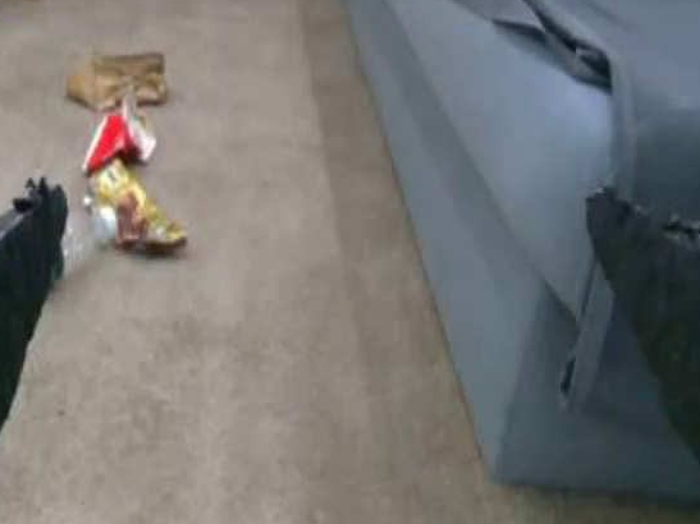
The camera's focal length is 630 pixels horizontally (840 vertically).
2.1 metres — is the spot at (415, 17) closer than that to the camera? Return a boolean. true
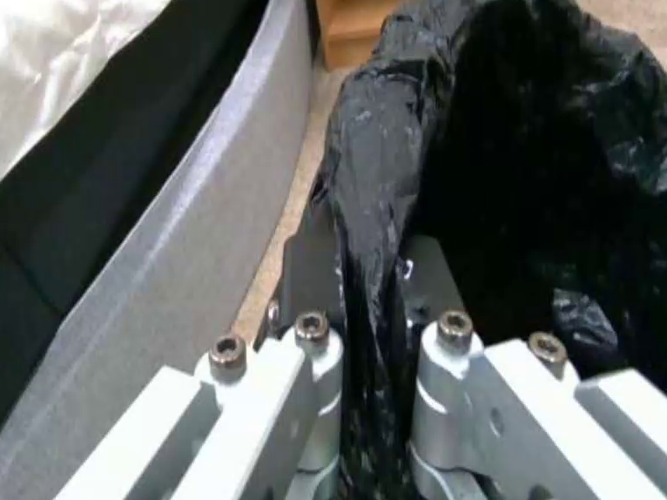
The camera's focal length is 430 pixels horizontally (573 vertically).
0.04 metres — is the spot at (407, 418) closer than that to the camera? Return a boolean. false
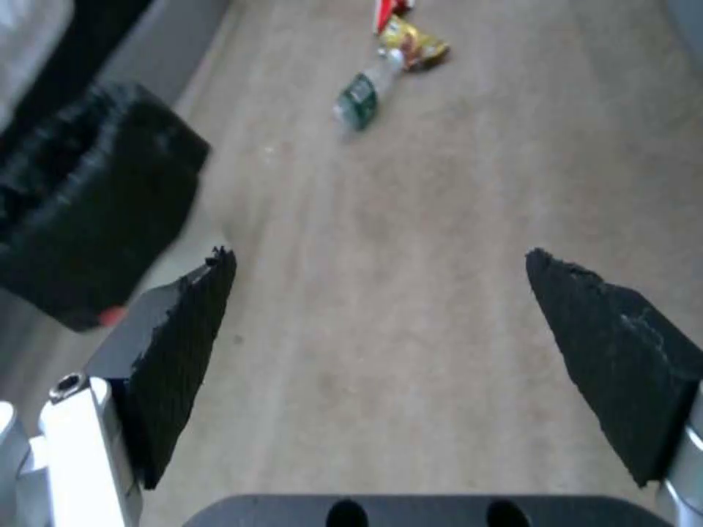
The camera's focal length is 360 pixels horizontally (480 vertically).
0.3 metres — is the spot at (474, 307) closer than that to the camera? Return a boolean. false
